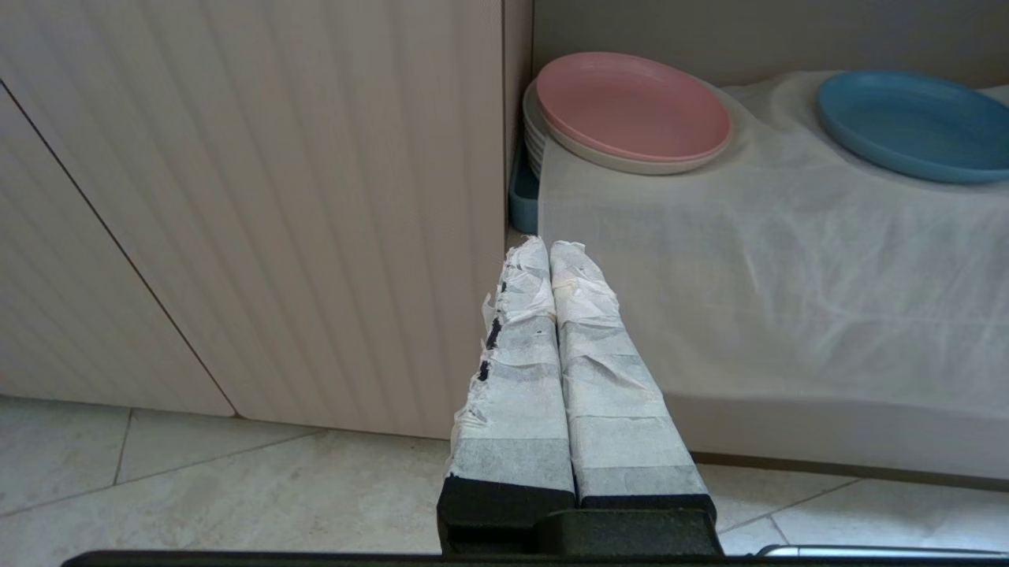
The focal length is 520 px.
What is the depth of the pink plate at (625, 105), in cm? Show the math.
Actual size ≈ 20.1 cm
Opposite edges: (537, 86), (731, 129)
Apparent size = √((731 - 537)² + (129 - 86)²) = 199 px
Depth = focal length · actual size / apparent size = 520 · 20.1 / 199 = 52.5 cm
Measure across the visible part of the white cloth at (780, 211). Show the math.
Actual size ≈ 38.9 cm
Opposite edges: (767, 399), (790, 74)
Apparent size = √((790 - 767)² + (399 - 74)²) = 326 px
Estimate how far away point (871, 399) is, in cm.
58.6
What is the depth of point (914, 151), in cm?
51.3
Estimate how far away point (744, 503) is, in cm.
74.8
